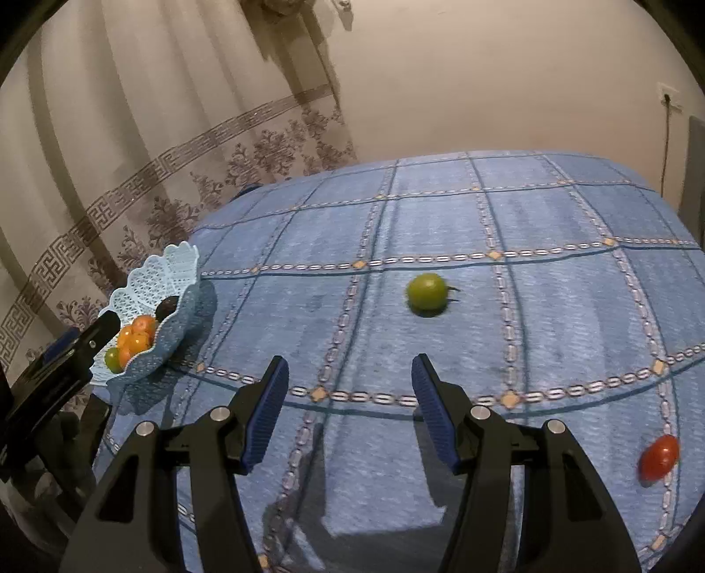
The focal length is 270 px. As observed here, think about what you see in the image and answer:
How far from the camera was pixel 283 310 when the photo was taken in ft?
0.797

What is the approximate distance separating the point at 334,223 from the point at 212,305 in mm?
174

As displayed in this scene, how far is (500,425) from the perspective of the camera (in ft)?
0.215

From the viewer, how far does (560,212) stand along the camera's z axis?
8.49 inches

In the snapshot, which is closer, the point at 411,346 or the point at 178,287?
the point at 411,346

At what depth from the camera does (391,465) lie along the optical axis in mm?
129

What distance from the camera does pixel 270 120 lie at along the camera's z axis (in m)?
0.604

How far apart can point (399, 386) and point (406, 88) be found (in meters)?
1.040

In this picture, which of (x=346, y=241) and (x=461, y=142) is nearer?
(x=346, y=241)

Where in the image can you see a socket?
[669, 98]

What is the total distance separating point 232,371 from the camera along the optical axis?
208mm

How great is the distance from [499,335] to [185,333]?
0.302m

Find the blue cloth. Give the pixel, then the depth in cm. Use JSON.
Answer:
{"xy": [507, 309], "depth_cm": 17.5}

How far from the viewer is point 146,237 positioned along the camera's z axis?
1.381ft

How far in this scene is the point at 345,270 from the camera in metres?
0.258

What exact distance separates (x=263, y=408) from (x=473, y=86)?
43.18 inches

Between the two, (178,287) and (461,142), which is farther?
(461,142)

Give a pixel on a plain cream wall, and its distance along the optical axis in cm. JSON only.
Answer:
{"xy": [485, 79], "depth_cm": 65.9}

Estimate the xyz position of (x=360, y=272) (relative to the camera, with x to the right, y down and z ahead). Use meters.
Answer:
(0.009, -0.017, 0.250)

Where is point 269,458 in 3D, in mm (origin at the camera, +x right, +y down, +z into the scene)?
(-54, 111, 150)
